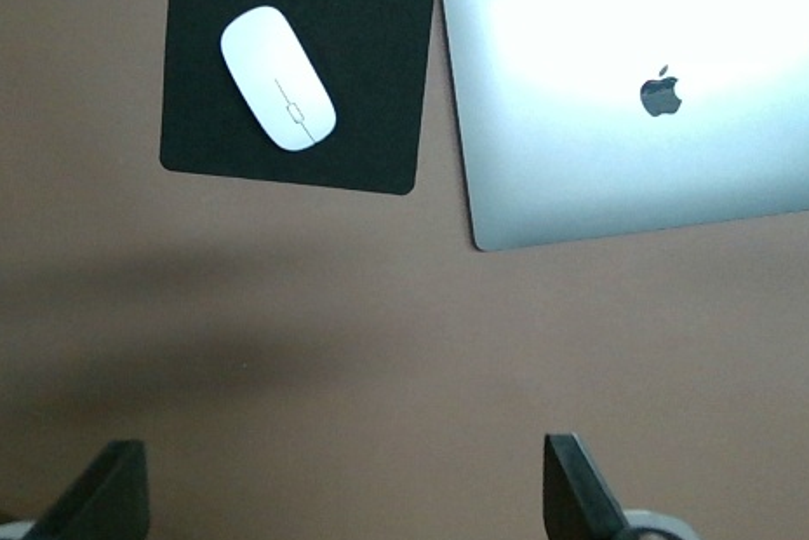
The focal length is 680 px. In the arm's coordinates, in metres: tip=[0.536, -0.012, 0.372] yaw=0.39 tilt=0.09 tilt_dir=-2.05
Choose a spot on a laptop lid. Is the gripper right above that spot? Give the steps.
Laptop lid: at (667, 86)
Spot straight below the gripper: (412, 205)
Gap right in the image ≈ 0.194 m
Gap up in the image ≈ 0.090 m
Image right, in the arm's axes = (cos(yaw), sin(yaw)) = (cos(0.39), sin(0.39)) = (0.925, 0.380)
Image up, in the arm's axes = (-sin(yaw), cos(yaw)) = (-0.380, 0.925)
Move = gap right × image right + gap up × image up = 0.194 × (0.925, 0.380) + 0.090 × (-0.380, 0.925) = (0.145, 0.157) m
Target = tip + move = (0.536, -0.012) + (0.145, 0.157) = (0.681, 0.145) m
Length of the move = √(0.145² + 0.157²) = 0.214 m
Lined up (within 0.02 m)? 0.214 ≥ 0.02, so no
